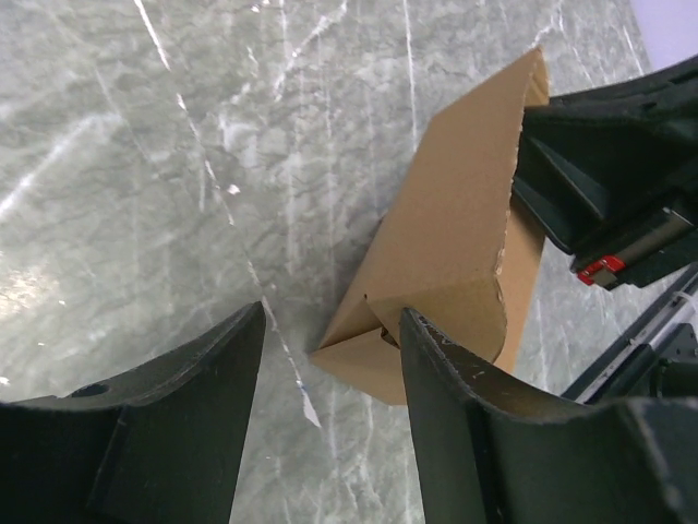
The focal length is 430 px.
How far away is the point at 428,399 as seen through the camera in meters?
0.099

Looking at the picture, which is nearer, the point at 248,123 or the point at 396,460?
the point at 248,123

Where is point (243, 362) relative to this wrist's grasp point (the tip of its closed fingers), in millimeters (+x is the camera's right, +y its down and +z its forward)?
(-24, 11, -26)

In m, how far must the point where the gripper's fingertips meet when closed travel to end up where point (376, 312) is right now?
0.024

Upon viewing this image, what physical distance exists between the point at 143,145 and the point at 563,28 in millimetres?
449

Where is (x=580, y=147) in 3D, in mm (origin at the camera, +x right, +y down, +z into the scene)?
(94, -47, 171)

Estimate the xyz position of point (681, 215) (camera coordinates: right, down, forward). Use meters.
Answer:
(0.115, -0.017, 0.145)

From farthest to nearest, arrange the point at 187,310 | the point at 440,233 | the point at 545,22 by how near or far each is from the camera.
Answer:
the point at 545,22 > the point at 187,310 > the point at 440,233

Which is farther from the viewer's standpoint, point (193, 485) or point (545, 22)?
point (545, 22)

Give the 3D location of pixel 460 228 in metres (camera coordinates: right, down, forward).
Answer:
(0.040, -0.013, 0.149)

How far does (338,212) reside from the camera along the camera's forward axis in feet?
0.933

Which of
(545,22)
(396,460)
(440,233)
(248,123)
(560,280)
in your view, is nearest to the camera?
(440,233)

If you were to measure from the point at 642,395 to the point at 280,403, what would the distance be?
1.269 ft

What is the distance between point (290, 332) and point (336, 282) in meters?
0.045

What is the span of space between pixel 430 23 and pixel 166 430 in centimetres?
37.2

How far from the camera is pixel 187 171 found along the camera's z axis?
9.38 inches

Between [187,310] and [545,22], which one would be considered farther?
[545,22]

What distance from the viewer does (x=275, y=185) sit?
0.866 feet

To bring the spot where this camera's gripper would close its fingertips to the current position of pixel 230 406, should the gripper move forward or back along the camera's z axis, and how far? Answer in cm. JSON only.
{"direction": "back", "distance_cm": 3.8}

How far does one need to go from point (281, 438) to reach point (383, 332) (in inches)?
4.69

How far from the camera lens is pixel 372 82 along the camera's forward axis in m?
0.312

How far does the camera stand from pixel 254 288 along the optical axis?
25.0cm

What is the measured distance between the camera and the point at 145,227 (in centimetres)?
22.4

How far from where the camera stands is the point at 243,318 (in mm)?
127

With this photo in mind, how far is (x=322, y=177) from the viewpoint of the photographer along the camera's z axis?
0.924 feet

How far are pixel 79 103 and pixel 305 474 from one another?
0.238 m

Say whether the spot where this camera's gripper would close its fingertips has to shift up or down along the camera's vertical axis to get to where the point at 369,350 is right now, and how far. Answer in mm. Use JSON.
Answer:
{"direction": "down", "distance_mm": 19}
